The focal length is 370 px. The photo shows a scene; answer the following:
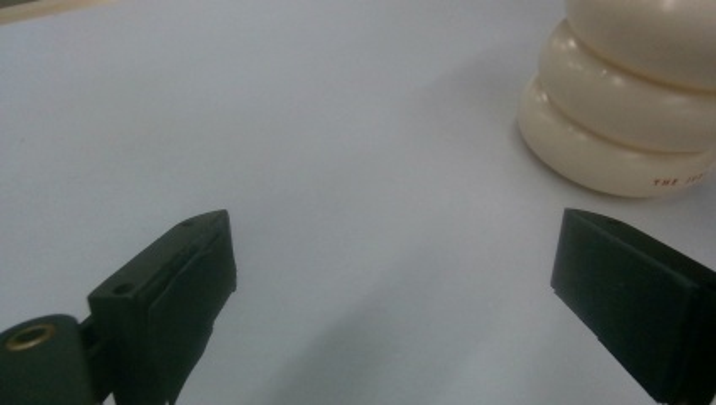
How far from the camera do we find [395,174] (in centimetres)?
20.6

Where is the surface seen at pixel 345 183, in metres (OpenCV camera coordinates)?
(-0.007, -0.011, 0.201)

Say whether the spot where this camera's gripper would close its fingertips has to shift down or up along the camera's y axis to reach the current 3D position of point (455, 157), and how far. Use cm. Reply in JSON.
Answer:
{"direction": "up", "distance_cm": 3.4}

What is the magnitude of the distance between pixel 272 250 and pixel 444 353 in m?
0.088

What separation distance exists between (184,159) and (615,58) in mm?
218

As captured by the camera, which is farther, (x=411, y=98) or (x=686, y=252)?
(x=411, y=98)

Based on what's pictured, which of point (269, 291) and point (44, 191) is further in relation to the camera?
point (44, 191)

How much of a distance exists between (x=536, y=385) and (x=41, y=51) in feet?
1.244

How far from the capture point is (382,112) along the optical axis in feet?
0.789

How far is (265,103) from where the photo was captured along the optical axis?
24.3cm

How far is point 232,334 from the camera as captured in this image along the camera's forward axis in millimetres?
148

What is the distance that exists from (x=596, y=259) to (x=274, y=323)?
0.390 feet

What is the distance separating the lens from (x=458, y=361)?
5.62 inches

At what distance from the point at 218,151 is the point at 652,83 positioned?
21.5cm

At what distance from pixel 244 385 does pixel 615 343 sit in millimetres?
120

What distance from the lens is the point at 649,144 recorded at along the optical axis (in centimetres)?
16.5

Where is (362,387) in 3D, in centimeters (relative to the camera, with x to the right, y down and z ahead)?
(0.1, 6.9, 13.6)

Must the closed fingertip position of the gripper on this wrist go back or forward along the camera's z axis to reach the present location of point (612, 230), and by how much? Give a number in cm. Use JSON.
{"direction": "back", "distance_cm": 3.4}

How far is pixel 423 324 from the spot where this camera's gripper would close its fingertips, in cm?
6.0

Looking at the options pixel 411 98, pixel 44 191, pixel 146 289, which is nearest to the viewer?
pixel 146 289

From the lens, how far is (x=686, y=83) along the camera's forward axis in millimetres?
145

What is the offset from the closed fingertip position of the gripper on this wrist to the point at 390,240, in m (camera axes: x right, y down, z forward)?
(0.006, 0.011, 0.065)

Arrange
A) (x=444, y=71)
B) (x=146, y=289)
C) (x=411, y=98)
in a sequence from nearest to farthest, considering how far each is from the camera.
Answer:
1. (x=146, y=289)
2. (x=411, y=98)
3. (x=444, y=71)

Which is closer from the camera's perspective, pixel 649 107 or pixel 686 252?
pixel 649 107

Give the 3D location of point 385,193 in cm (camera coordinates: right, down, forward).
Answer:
(1.5, -0.5, 19.7)

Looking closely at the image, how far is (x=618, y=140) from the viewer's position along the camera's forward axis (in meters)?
0.171

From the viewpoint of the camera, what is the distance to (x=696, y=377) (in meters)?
0.060
